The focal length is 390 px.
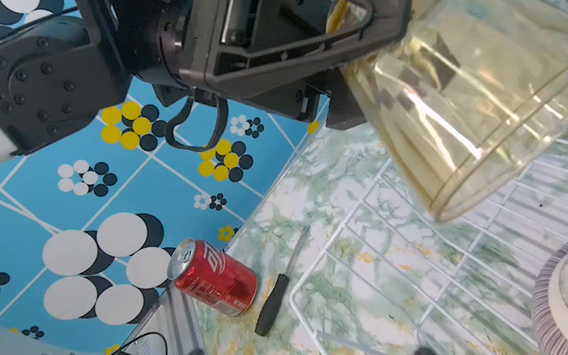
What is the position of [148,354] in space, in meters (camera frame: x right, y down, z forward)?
(-0.221, 0.272, 0.684)

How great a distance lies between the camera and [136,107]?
635mm

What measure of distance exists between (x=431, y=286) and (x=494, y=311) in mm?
63

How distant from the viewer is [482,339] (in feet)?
1.056

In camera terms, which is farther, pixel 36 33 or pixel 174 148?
pixel 174 148

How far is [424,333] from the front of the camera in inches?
14.14

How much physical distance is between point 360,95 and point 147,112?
55.2cm

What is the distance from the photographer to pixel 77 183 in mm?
642

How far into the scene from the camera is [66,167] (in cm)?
62.8

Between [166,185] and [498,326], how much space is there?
0.544 m

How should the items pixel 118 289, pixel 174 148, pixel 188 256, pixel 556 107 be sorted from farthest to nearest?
1. pixel 118 289
2. pixel 174 148
3. pixel 188 256
4. pixel 556 107

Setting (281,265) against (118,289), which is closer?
(281,265)

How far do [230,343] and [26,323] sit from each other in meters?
0.378

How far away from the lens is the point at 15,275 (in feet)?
2.152

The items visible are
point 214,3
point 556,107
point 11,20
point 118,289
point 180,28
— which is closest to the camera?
point 556,107

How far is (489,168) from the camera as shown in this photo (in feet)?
0.402

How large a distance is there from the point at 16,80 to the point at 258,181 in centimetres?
54.4

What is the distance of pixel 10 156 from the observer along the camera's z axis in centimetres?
24.7

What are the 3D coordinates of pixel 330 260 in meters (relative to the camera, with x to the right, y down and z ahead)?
(0.063, 0.095, 0.494)

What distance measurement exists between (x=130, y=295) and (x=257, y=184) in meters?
0.295

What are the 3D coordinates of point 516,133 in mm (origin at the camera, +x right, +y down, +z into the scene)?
(73, -13, 116)

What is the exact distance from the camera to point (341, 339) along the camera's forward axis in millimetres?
416

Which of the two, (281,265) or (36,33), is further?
(281,265)
